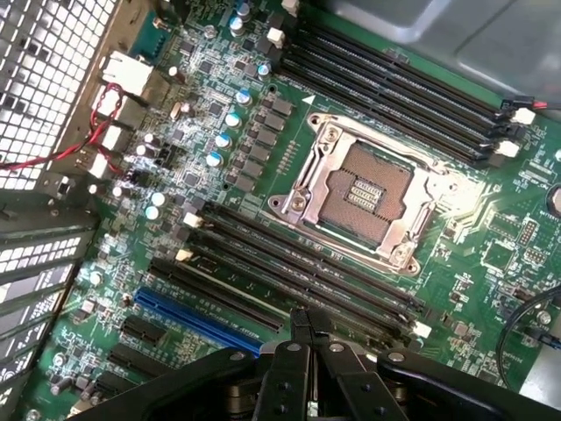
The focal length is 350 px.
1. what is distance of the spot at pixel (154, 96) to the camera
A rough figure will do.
About 20 cm
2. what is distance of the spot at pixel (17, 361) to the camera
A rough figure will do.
About 20 cm
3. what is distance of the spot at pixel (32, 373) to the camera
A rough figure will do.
About 22 cm
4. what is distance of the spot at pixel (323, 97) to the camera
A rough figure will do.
About 21 cm
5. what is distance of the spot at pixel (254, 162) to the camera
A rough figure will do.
About 21 cm
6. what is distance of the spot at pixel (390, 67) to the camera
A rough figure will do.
About 21 cm
